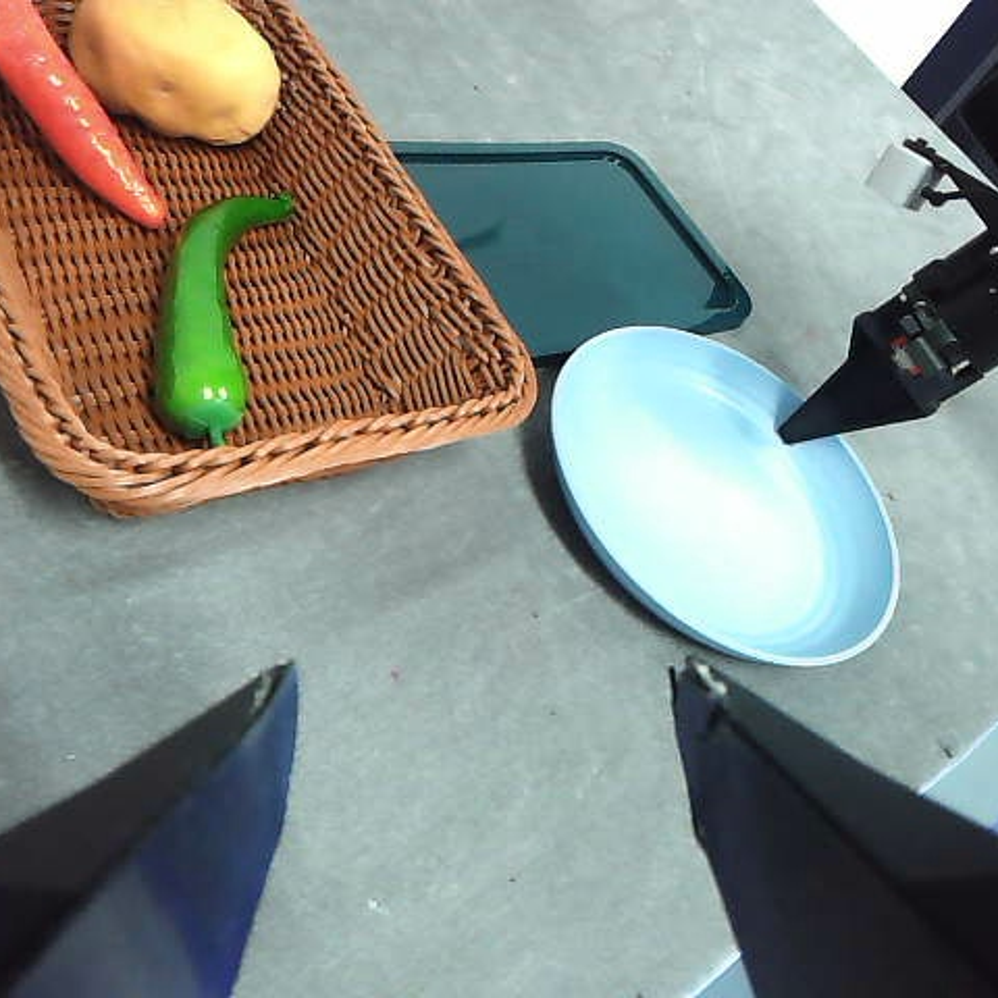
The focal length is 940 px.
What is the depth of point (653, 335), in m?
0.51
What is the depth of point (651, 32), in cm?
79.7
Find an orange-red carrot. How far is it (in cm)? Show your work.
Location: (61, 94)
Edge pixels: (35, 122), (82, 81)
Size in pixels = √((82 − 35)² + (122 − 81)²) = 62 px
Real size ≈ 2.5 cm
Distance = focal length × real size / size in pixels = 940 × 2.5 / 62 = 37.9 cm
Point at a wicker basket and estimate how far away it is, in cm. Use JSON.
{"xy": [331, 445], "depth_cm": 31.6}
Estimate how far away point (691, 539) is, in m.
0.46
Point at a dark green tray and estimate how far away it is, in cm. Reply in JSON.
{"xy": [568, 231], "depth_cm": 56.7}
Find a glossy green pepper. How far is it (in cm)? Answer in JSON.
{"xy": [198, 312], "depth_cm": 35.4}
